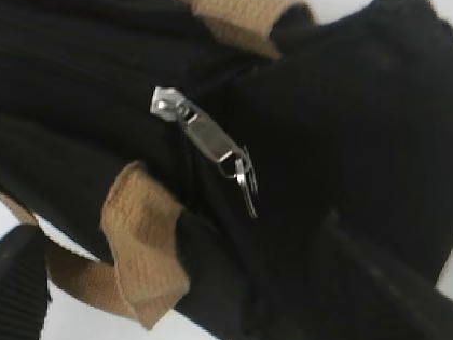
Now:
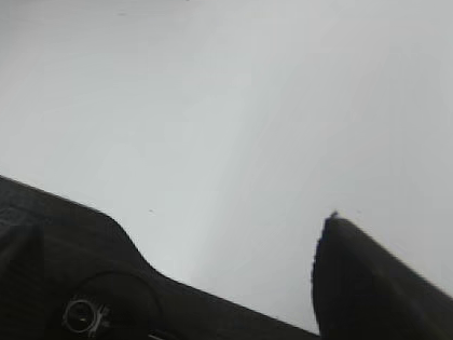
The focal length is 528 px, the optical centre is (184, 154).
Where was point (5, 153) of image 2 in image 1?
out of view
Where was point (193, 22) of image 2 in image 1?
out of view
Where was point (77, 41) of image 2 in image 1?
out of view
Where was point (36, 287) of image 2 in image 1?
on the gripper
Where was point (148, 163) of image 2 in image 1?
out of view
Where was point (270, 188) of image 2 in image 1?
out of view
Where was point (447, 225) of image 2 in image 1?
out of view
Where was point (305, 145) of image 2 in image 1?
out of view
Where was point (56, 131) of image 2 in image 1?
out of view
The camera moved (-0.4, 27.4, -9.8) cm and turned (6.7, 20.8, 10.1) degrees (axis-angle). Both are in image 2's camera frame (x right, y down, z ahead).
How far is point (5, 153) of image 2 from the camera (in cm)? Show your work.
Match in image 1: out of view, so can't triangulate
Depth ≈ 36.8 cm
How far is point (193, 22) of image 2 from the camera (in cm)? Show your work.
Match in image 1: out of view, so can't triangulate
Depth ≈ 36.8 cm
